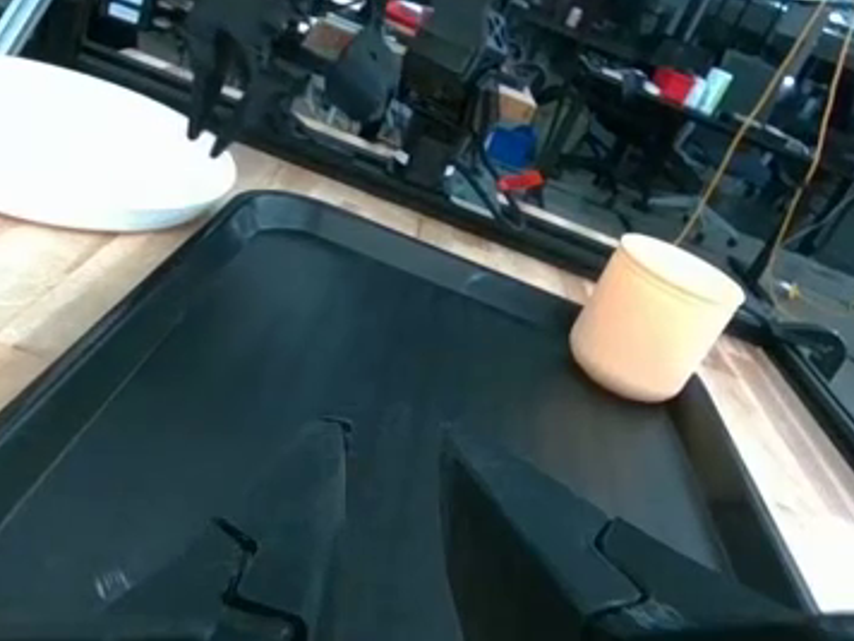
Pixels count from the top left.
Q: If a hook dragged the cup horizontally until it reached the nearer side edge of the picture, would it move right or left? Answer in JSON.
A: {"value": "right"}
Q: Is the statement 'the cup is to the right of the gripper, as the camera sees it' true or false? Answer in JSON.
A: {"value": "true"}
